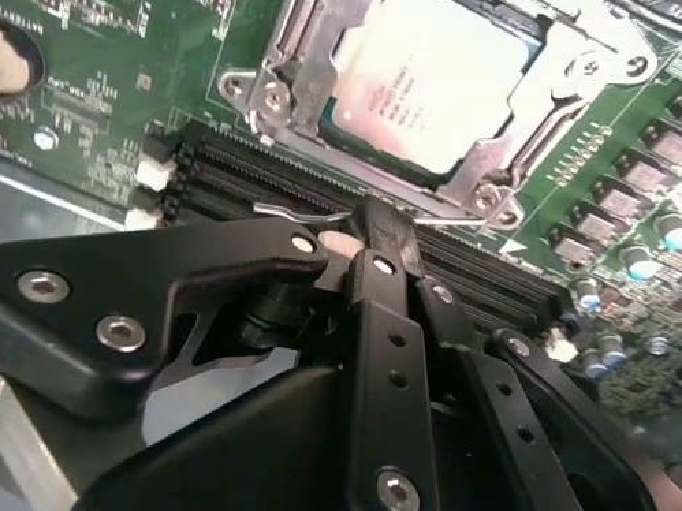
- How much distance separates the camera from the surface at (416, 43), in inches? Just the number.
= 5.4
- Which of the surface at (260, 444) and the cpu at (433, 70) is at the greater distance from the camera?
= cpu at (433, 70)
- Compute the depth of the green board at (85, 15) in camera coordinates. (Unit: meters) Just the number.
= 0.152
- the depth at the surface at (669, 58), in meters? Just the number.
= 0.140
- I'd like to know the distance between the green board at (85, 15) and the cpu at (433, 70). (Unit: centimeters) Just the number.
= 9.9
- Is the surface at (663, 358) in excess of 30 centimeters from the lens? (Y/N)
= N
